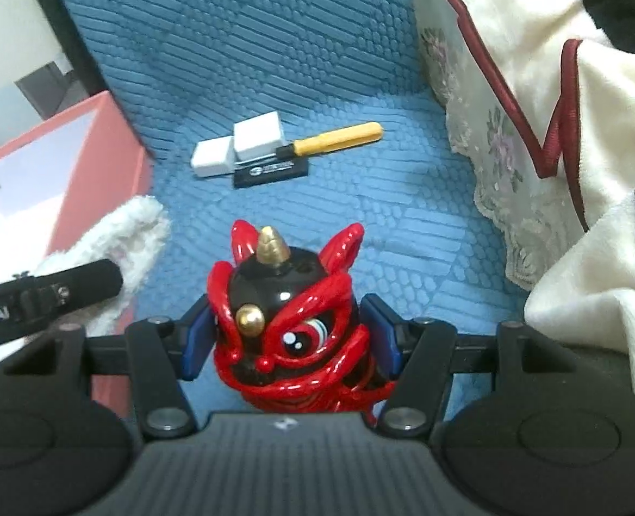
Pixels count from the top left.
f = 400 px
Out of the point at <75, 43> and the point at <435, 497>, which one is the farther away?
The point at <75, 43>.
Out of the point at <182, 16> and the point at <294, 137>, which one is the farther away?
The point at <294, 137>.
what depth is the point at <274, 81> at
39.3 cm.
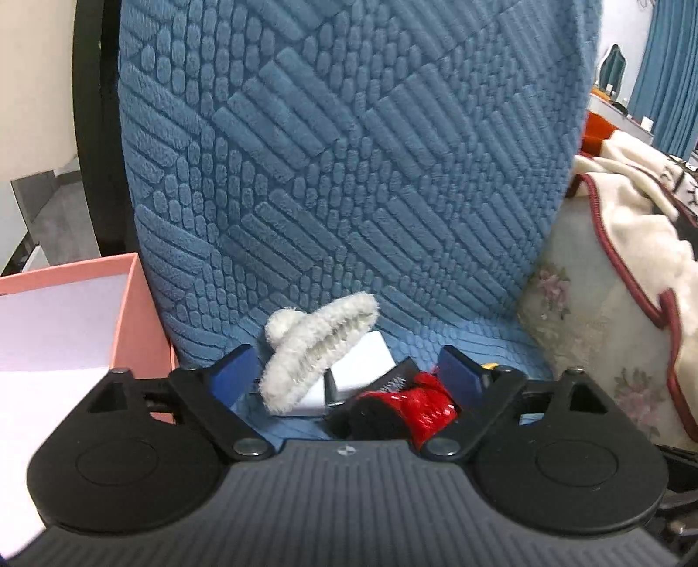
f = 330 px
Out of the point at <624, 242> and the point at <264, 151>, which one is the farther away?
The point at <624, 242>.
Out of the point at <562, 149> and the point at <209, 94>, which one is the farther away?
The point at <562, 149>.
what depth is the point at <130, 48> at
11.9 cm.
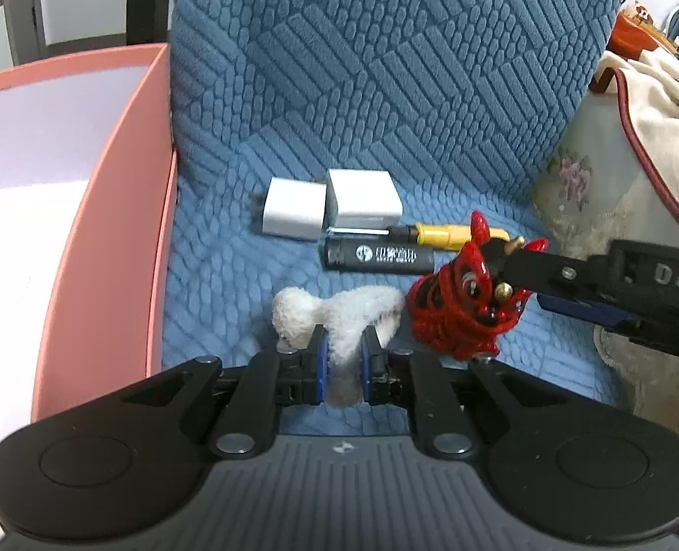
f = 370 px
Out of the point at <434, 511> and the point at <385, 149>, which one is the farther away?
The point at <385, 149>.
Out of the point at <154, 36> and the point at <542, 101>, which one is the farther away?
The point at <542, 101>.
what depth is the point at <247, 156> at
29.1 cm.
